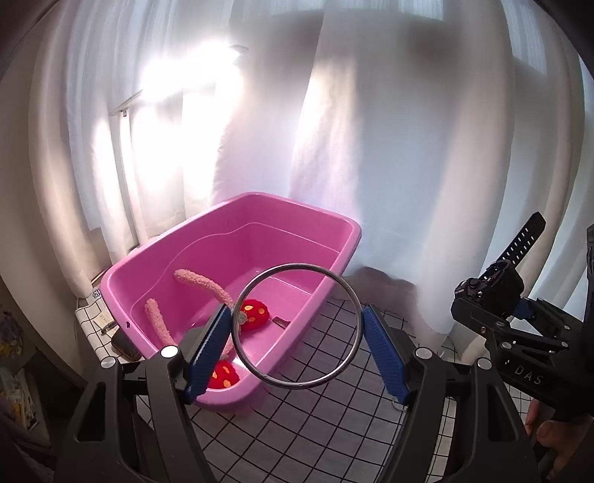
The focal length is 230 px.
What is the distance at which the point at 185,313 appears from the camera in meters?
0.378

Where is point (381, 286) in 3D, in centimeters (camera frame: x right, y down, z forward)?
(17.5, 7.8, 45.2)

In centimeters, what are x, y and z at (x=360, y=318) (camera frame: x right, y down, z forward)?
(3.4, 3.8, 11.7)

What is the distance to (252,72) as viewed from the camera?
0.985 feet

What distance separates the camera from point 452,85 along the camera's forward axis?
21.9 cm

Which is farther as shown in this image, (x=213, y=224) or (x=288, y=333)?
(x=213, y=224)

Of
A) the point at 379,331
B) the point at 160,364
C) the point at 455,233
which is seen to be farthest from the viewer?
the point at 455,233

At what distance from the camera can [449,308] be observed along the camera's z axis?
0.309 metres

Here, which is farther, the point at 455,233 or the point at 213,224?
the point at 213,224

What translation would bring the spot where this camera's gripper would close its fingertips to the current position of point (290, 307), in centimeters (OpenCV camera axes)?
(-1.5, 8.4, 32.8)

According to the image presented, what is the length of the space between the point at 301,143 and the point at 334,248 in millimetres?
200

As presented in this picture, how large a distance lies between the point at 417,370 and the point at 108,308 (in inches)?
11.24

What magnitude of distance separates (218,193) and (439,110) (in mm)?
410

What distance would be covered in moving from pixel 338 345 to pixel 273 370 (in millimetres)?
253

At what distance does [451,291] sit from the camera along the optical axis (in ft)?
0.978

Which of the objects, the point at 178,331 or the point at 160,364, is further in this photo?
the point at 178,331

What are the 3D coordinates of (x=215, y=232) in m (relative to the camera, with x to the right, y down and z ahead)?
(-0.152, -0.032, 0.404)

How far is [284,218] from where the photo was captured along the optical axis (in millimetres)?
455

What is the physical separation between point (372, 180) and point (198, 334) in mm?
341

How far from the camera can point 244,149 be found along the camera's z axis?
0.383 metres

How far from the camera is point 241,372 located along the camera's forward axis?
307 mm

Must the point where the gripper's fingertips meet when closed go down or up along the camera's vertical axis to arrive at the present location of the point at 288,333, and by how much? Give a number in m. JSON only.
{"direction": "down", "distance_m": 0.041}

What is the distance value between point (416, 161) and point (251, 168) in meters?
0.303

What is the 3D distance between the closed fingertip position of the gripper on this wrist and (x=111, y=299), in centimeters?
22.4

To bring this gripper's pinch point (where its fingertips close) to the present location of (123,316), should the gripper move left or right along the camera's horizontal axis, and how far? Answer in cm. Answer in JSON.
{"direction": "left", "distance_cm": 18.2}

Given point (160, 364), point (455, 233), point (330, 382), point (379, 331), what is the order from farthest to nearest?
1. point (330, 382)
2. point (455, 233)
3. point (379, 331)
4. point (160, 364)

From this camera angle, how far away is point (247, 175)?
1.409 ft
